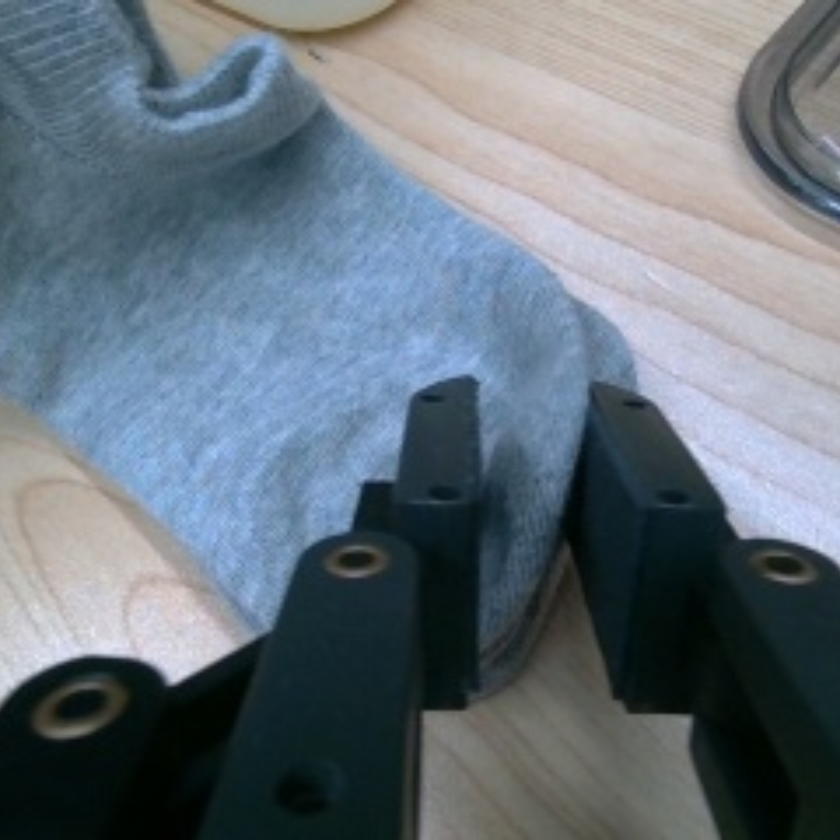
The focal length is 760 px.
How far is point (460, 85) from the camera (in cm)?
16.2
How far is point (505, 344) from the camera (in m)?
0.110
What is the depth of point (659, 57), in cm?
15.9
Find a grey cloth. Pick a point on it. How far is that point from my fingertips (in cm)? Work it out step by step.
Where the fingertips would meet: at (524, 463), depth ≈ 11.2 cm
Grey cloth: at (127, 236), depth ≈ 13.2 cm
Forward = object depth - fingertip depth = 13.2 - 11.2 = 2.0 cm
Right of the fingertips ≈ -6.7 cm
Down from the fingertips ≈ -3.8 cm
Straight-line distance = √(forward² + right² + down²) = √(2.0² + (-6.7)² + (-3.8)²) = 8.0 cm
